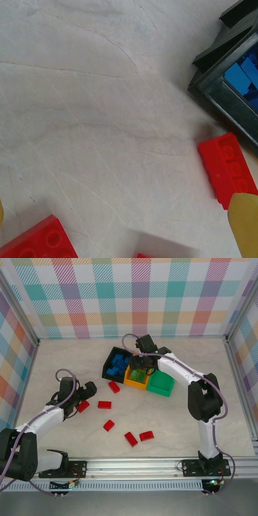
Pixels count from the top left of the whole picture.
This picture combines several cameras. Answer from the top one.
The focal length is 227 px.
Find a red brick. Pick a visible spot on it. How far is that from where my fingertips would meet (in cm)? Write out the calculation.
Where the fingertips would meet: pixel (115, 205), depth ≈ 9.3 cm
Red brick: pixel (227, 168), depth ≈ 19.6 cm
Forward = object depth - fingertip depth = 19.6 - 9.3 = 10.3 cm
Right of the fingertips ≈ 9.9 cm
Down from the fingertips ≈ 0.7 cm
Straight-line distance = √(forward² + right² + down²) = √(10.3² + 9.9² + 0.7²) = 14.3 cm
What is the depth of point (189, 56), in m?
0.247
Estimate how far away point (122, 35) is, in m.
0.214
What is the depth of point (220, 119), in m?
0.209
